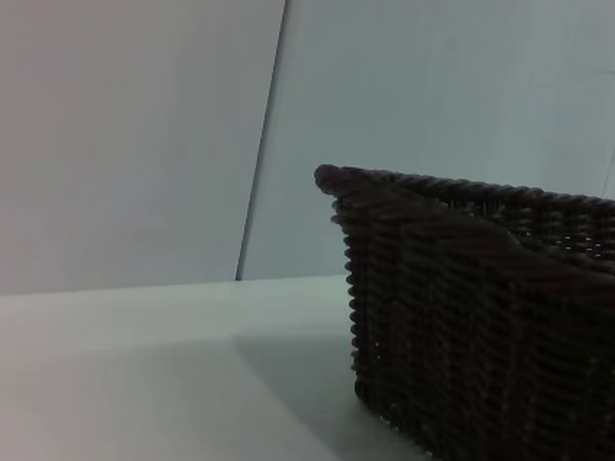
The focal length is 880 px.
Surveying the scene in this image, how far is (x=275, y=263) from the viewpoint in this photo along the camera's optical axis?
55.4 centimetres

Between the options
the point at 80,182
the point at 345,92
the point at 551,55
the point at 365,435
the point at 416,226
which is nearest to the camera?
the point at 416,226

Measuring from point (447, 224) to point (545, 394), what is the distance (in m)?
0.07

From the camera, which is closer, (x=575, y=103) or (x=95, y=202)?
(x=95, y=202)

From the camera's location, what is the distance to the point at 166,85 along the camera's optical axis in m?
0.47

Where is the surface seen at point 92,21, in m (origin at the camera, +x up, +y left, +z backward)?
(0.101, 0.103, -0.434)

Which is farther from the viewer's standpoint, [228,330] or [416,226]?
[228,330]

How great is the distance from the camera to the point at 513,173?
2.105ft

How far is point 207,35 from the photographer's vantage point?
1.539 feet

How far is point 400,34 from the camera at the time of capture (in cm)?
53.5

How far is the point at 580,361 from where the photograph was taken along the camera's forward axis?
300 millimetres

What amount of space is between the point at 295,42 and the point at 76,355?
208 mm

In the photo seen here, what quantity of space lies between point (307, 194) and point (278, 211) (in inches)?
0.86

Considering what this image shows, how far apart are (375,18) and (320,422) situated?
9.71 inches

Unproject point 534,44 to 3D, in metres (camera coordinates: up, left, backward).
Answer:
(0.127, -0.155, -0.602)

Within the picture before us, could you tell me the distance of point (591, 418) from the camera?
1.002 ft

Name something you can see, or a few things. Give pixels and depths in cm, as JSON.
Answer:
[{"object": "basket", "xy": [588, 365], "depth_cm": 29.9}]

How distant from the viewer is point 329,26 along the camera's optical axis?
1.657ft
